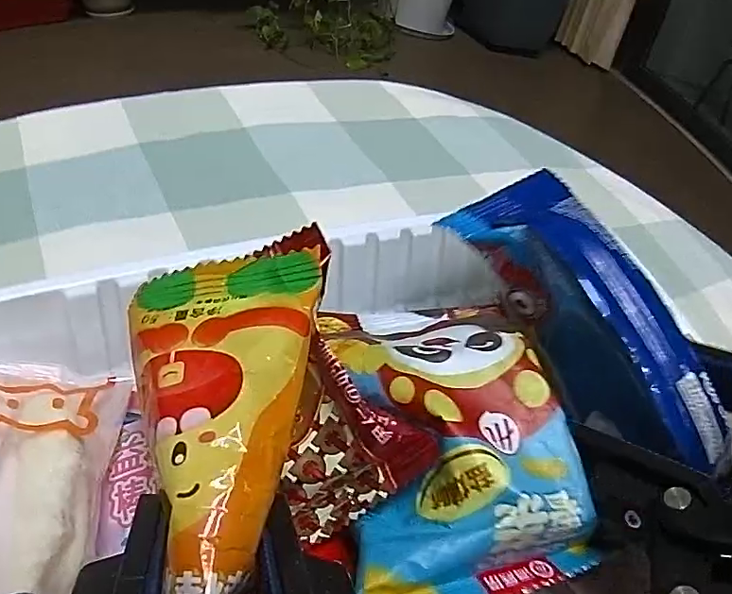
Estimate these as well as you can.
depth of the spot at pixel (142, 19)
152.0 cm, roughly.
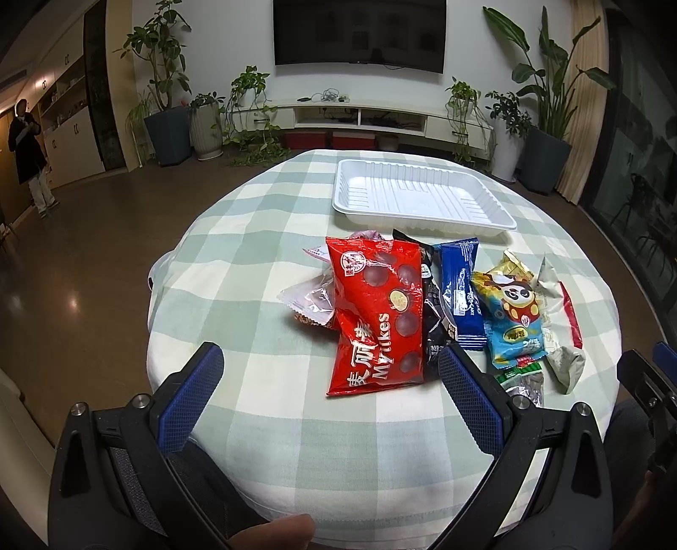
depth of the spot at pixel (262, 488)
13.7 cm, roughly.
